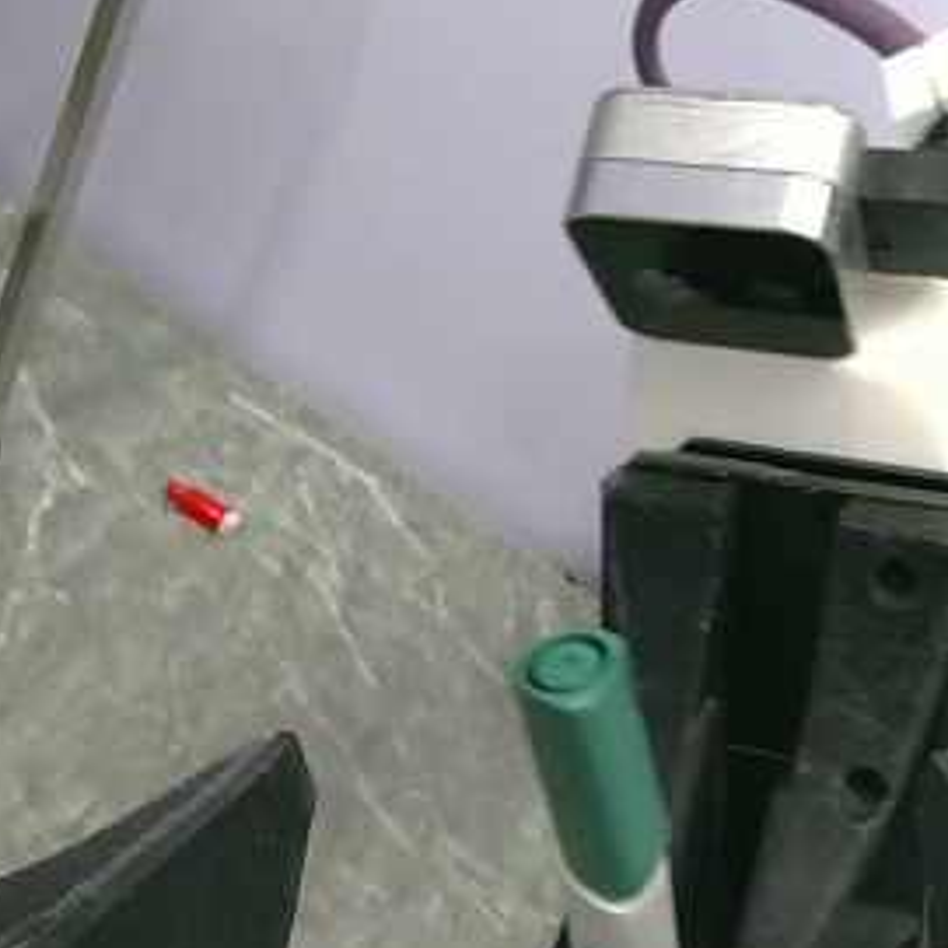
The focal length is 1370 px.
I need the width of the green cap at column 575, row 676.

about 1.2 cm

